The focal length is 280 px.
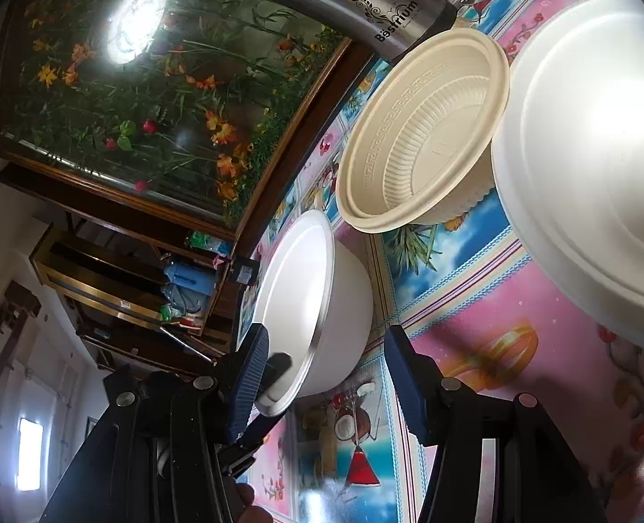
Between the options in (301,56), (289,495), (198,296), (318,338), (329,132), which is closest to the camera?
(318,338)

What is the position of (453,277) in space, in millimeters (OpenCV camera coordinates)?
(69, 8, 132)

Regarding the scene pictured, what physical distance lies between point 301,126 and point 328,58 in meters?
0.313

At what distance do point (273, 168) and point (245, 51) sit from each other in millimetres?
552

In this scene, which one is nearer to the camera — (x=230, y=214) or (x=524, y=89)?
(x=524, y=89)

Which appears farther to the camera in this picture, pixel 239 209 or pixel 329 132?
pixel 239 209

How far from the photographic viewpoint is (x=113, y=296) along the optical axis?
175.0 centimetres

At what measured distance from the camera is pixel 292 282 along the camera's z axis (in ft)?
0.798

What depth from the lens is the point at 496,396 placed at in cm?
8.7

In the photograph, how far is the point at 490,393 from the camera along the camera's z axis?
0.091m

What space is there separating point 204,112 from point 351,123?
983mm

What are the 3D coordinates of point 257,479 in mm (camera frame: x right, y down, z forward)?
(-81, 269, 254)

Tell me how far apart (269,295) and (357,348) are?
0.115m

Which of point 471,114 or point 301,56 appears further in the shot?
point 301,56

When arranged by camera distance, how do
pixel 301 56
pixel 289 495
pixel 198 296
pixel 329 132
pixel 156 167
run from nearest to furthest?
pixel 289 495, pixel 329 132, pixel 301 56, pixel 156 167, pixel 198 296

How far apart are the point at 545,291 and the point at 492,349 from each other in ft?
0.111

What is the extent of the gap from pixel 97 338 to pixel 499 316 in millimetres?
4229

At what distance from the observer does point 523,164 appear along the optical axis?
71mm

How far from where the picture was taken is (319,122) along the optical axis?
1.031 m

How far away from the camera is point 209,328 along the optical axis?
204.2cm

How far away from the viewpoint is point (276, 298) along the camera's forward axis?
248 mm

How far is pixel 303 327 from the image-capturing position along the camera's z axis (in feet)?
0.778

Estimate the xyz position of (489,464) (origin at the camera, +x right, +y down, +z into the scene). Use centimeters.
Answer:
(6.9, 8.3, 7.4)
